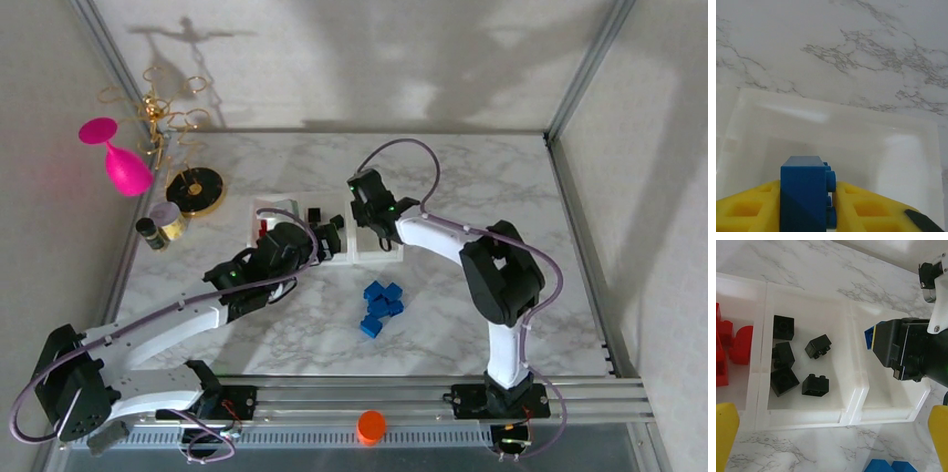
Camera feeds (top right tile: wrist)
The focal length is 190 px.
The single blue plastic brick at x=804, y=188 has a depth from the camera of 0.079 m.
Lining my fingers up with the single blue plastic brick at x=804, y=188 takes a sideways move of 0.002 m to the left.
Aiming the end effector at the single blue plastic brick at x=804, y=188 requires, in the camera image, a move up.
